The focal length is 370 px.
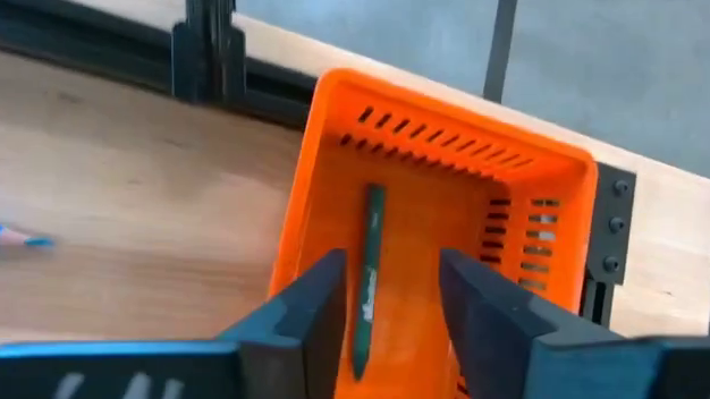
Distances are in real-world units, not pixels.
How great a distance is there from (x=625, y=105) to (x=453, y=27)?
742 millimetres

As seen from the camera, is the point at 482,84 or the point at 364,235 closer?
the point at 364,235

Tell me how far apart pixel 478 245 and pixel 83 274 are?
17.3 cm

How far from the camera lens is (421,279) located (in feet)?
0.591

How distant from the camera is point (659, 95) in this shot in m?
1.371

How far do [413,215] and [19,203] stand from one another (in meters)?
0.158

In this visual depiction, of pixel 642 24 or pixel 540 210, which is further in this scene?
pixel 642 24

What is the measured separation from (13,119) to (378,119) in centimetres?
13.5

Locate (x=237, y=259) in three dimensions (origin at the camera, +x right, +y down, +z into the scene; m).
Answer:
(-0.050, 0.026, 0.159)

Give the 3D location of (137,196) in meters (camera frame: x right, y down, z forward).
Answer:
(-0.087, -0.001, 0.149)

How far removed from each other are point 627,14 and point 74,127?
1779 millimetres

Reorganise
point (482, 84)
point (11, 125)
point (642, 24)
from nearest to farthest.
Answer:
point (11, 125) < point (482, 84) < point (642, 24)

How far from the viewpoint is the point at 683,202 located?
0.240 metres

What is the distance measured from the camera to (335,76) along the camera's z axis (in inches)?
4.46

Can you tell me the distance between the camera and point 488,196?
18.7 centimetres

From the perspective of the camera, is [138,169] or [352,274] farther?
[352,274]

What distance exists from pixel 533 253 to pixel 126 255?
0.554ft

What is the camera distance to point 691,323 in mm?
240

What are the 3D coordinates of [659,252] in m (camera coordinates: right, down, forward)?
(0.195, 0.034, 0.229)

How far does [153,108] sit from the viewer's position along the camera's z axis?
152mm

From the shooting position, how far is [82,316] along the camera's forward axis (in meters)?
0.142

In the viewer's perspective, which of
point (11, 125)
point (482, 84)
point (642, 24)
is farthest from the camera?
point (642, 24)

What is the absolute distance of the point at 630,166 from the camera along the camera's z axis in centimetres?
22.1
